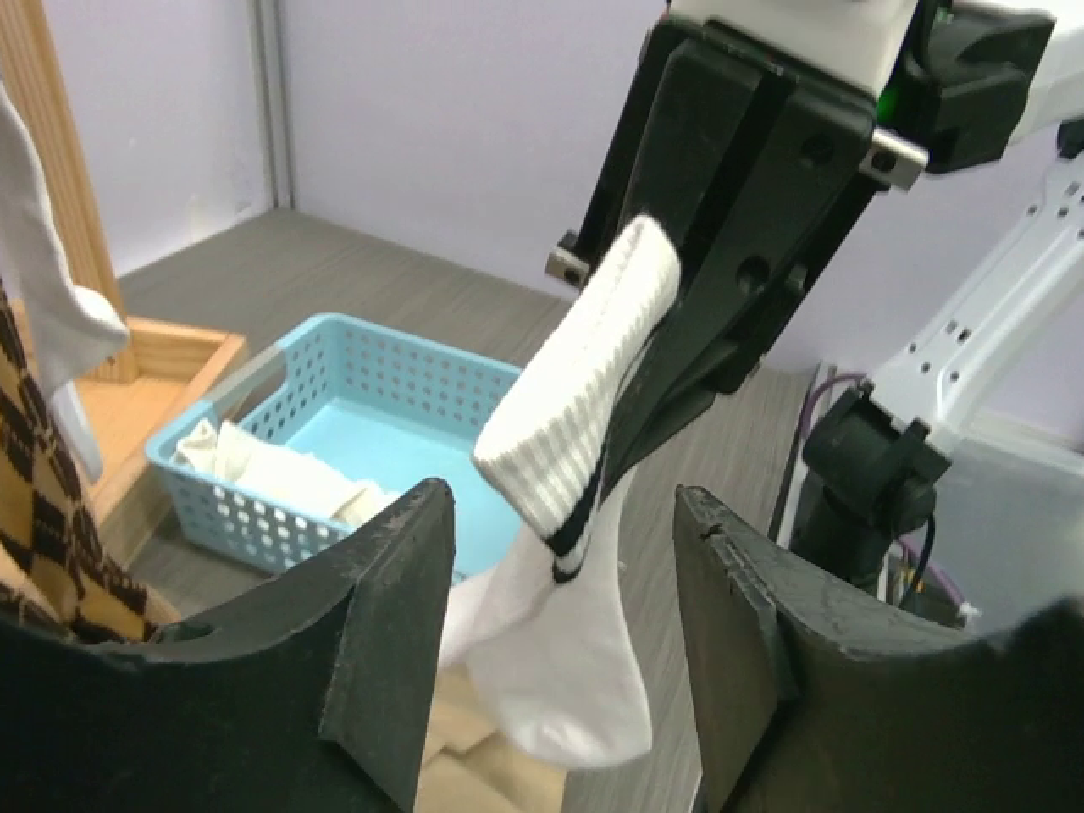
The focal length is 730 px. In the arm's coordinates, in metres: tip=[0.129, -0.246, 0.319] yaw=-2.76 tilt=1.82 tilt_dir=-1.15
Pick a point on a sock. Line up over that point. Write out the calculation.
Sock: at (78, 329)
Where the gripper would land: (561, 498)
Offset right in the image: about -0.192 m
Offset up in the image: about 0.149 m
Image right, in the arm's axes = (cos(yaw), sin(yaw)) = (cos(-2.76), sin(-2.76)) = (-0.928, -0.372)
Image up, in the arm's axes = (-sin(yaw), cos(yaw)) = (0.372, -0.928)
Move = offset right * image right + offset up * image up = -0.192 * (-0.928, -0.372) + 0.149 * (0.372, -0.928) = (0.234, -0.067) m
Target = tip + move = (0.129, -0.246) + (0.234, -0.067) = (0.363, -0.313) m
Distance to move = sqrt(0.234^2 + (-0.067)^2) = 0.243 m
Already lined up (within 0.02 m)? 0.243 >= 0.02, so no
